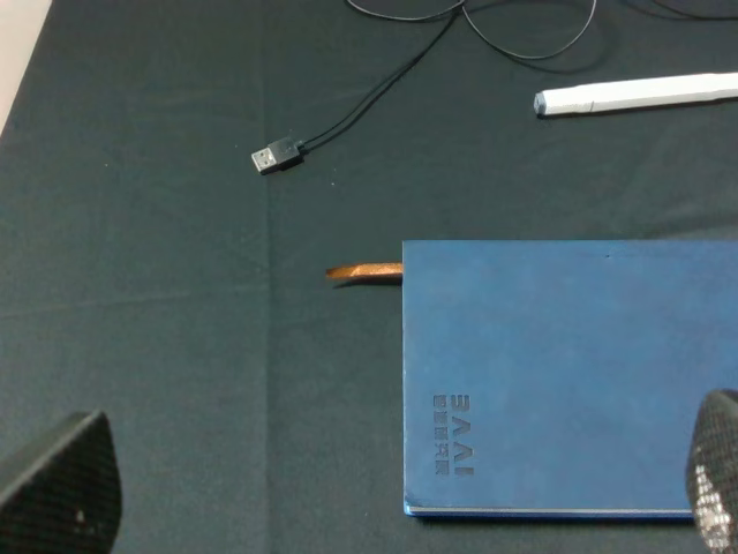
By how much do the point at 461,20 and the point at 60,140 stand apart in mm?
305

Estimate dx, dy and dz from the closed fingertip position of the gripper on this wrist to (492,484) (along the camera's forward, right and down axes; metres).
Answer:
(0.211, 0.053, 0.067)

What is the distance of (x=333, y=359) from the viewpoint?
0.385 metres

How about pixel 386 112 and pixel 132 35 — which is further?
pixel 132 35

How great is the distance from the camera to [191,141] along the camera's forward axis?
0.480 meters

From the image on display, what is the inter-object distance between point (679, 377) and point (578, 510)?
3.53 inches

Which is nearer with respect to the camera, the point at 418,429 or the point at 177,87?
the point at 418,429

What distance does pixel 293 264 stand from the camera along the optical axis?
42.2 cm

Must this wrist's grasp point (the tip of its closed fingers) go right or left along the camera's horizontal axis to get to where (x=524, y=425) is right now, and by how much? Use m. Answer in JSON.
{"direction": "right", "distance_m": 0.071}

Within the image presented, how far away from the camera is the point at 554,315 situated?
1.251 ft

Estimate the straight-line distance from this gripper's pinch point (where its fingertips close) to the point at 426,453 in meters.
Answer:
0.228

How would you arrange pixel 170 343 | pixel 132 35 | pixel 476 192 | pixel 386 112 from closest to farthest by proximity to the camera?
1. pixel 170 343
2. pixel 476 192
3. pixel 386 112
4. pixel 132 35

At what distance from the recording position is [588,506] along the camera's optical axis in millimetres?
328

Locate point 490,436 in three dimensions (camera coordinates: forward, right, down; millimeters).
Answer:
(347, 57, 77)

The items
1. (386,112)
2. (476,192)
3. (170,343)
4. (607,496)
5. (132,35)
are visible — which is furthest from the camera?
(132,35)

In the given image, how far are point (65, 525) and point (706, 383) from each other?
1.089ft

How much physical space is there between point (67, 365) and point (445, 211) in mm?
238

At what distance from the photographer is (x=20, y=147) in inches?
18.95

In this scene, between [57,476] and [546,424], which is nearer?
[57,476]

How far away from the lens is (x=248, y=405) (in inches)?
14.64

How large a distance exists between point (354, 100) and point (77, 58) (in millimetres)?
214

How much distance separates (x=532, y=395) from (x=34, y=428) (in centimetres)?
25.9

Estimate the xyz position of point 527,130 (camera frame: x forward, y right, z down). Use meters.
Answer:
(0.476, 0.104, -0.101)

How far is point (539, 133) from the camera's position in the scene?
47.4 centimetres

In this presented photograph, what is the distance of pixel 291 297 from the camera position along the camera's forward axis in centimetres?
40.9

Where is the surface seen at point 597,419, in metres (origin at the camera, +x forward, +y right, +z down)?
(0.349, 0.111, 0.069)

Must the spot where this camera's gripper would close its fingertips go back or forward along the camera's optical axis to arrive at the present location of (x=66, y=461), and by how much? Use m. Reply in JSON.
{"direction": "back", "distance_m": 0.019}
